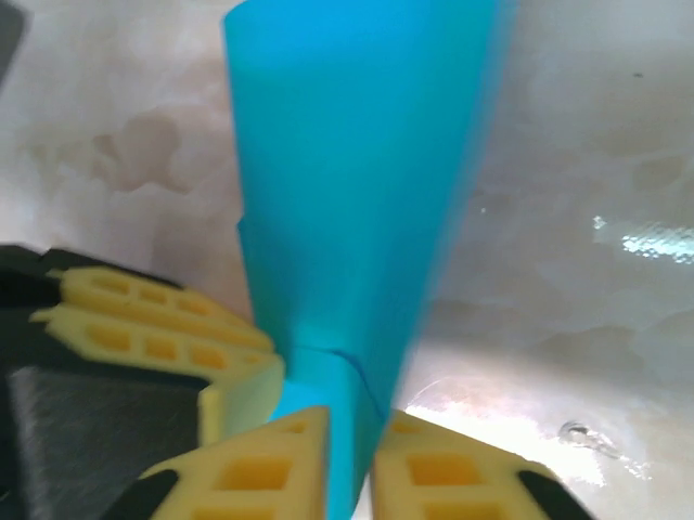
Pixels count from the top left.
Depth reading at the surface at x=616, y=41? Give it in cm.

9.5 centimeters

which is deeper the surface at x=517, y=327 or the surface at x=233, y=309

the surface at x=233, y=309

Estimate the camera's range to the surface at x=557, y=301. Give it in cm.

10.8 centimeters

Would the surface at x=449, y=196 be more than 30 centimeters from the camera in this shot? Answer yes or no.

no

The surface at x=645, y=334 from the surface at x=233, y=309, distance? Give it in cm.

11.8 centimeters

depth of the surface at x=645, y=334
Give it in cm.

10.2 centimeters

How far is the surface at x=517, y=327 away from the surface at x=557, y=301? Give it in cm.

1.2 centimeters

